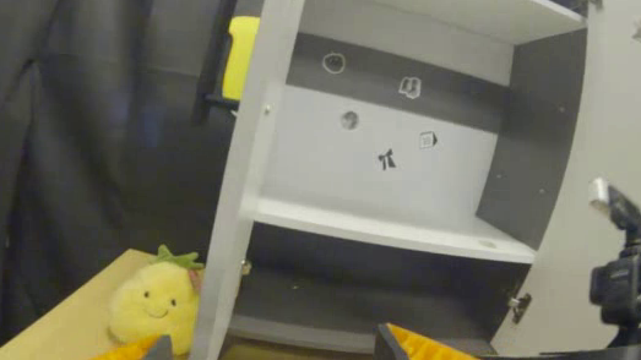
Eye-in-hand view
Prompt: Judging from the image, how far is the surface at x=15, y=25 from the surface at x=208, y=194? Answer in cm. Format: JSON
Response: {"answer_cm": 70.3}

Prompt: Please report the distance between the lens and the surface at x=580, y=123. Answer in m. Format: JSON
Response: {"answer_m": 0.569}

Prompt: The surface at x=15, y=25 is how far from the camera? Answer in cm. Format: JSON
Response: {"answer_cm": 65.7}

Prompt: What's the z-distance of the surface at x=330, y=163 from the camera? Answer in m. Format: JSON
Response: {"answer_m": 0.855}

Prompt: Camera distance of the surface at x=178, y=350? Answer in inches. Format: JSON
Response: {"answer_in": 22.2}

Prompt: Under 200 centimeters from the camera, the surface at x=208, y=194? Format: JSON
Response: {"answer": true}

